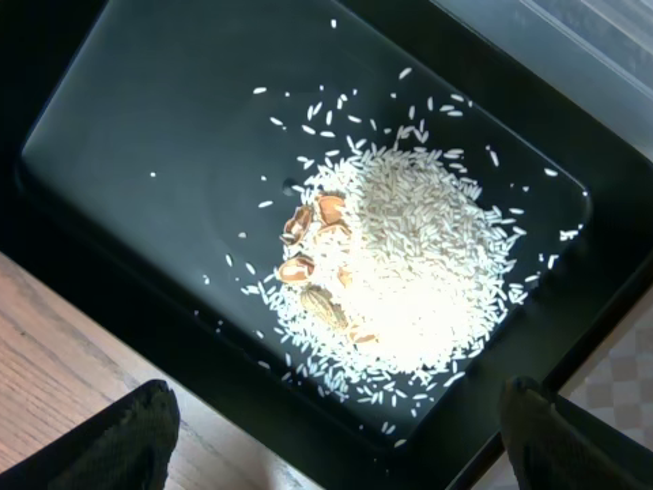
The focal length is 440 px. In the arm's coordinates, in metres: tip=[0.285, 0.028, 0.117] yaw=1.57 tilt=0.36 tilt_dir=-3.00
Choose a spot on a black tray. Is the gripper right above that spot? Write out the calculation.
Black tray: at (38, 158)
Going straight down, the gripper lands at: (345, 290)
Offset right in the picture ≈ -0.159 m
Offset up in the picture ≈ 0.064 m
Picture right, in the arm's axes = (cos(yaw), sin(yaw)) = (cos(1.57), sin(1.57)) = (0.001, 1.000)
Picture up, in the arm's axes = (-sin(yaw), cos(yaw)) = (-1.000, 0.001)
Move = offset right × picture right + offset up × picture up = -0.159 × (0.001, 1.000) + 0.064 × (-1.000, 0.001) = (-0.064, -0.159) m
New position = tip + move = (0.285, 0.028) + (-0.064, -0.159) = (0.221, -0.131) m
Distance to move = √((-0.064)² + (-0.159)²) = 0.171 m
Lined up (within 0.02 m)? 0.171 ≥ 0.02, so no
